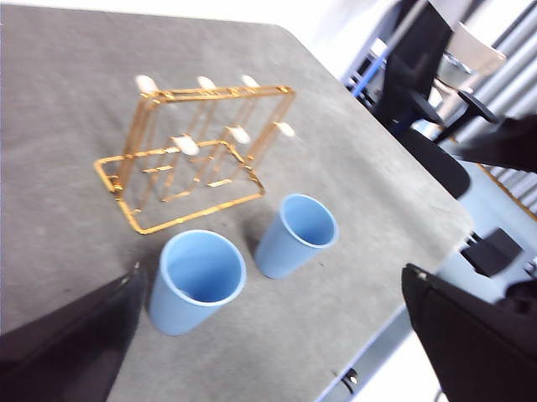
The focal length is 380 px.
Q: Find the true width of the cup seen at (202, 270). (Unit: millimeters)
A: Approximately 111 mm
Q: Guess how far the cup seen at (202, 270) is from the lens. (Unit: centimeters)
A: Approximately 42.9 cm
